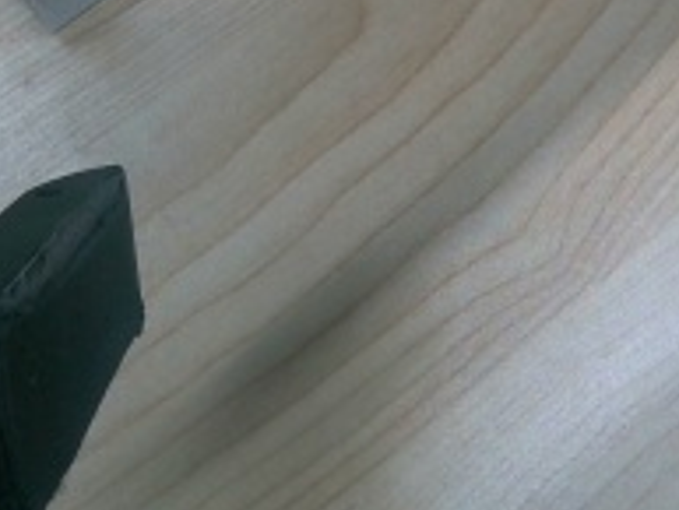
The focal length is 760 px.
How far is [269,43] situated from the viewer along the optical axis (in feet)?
0.51

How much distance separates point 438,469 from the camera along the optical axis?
14.7 cm

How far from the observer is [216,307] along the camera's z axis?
0.484ft

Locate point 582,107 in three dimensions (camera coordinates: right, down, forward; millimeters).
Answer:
(53, -32, 162)

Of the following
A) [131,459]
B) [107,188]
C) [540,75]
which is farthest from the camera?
[540,75]

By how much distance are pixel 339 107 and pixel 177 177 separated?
0.04 m

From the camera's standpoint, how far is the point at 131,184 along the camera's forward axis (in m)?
0.15

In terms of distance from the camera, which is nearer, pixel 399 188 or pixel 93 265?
pixel 93 265

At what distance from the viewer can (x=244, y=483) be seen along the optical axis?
0.14 meters

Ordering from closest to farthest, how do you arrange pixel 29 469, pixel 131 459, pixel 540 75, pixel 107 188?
pixel 29 469
pixel 107 188
pixel 131 459
pixel 540 75

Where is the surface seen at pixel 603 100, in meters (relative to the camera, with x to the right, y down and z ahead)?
(0.058, -0.034, 0.163)

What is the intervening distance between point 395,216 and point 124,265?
2.58 inches

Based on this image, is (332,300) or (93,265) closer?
(93,265)

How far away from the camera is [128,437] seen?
14.2 centimetres

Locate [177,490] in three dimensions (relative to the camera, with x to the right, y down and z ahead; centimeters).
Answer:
(-2.9, 4.3, 14.2)

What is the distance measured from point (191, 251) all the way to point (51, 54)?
0.05 metres

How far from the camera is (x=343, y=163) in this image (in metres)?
0.15

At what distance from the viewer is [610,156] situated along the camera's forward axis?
16.1 cm

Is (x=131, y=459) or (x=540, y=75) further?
(x=540, y=75)

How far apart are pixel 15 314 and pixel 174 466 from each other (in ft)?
0.25

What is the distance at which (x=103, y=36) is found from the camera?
153 mm

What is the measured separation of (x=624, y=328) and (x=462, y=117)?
2.17 inches

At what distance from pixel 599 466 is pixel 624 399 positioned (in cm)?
1.4
